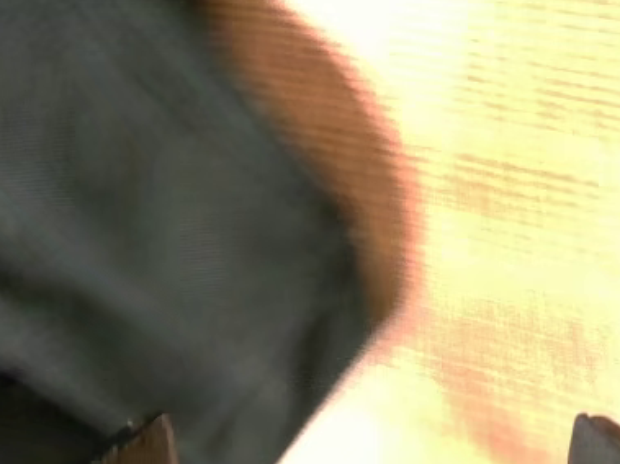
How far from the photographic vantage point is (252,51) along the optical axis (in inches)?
5.73

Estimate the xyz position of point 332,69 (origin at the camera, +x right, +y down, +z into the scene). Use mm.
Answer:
(6, -42, 139)

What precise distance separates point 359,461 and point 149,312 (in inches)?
3.16

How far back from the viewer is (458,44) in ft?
0.413

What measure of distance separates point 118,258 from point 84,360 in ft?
0.130

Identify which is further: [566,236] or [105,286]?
[105,286]

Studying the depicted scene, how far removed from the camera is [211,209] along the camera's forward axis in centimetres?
15.9

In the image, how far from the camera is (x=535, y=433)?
141 millimetres

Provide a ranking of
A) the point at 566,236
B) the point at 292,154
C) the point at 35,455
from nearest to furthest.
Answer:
1. the point at 566,236
2. the point at 292,154
3. the point at 35,455

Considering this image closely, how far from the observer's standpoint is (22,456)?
7.71 inches

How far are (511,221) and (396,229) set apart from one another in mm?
30

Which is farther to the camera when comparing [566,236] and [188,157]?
[188,157]

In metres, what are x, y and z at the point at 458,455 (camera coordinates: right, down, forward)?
(0.044, 0.066, 0.151)

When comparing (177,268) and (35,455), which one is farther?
(35,455)

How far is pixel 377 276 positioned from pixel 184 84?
0.076 metres

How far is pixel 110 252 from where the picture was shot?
17.2 cm

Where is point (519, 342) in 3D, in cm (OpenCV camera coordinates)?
(5.7, 3.0, 13.7)

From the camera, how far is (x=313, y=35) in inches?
5.46

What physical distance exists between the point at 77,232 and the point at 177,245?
33mm

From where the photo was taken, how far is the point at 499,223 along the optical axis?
0.132 m

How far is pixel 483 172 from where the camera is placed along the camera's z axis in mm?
130

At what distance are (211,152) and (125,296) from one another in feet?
0.180

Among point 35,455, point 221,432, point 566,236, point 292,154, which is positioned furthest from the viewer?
point 35,455
